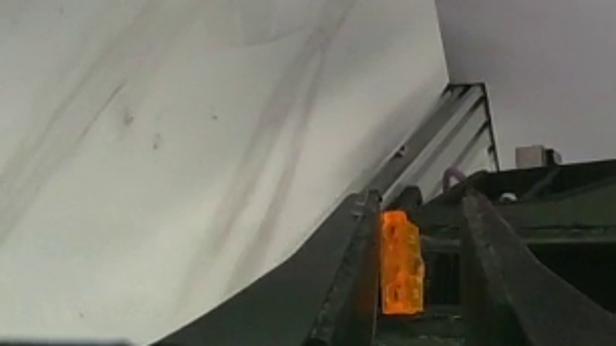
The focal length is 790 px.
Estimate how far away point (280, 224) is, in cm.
49.6
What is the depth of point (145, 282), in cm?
38.8
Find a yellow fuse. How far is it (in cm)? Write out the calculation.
Location: (399, 236)
Opposite edges: (402, 212), (402, 312)
Span in pixels = 312 - 212 = 100 px
Real span: about 2.0 cm
Distance = focal length * real span / span in pixels = 790 * 2.0 / 100 = 15.8 cm
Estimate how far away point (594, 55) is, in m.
0.739
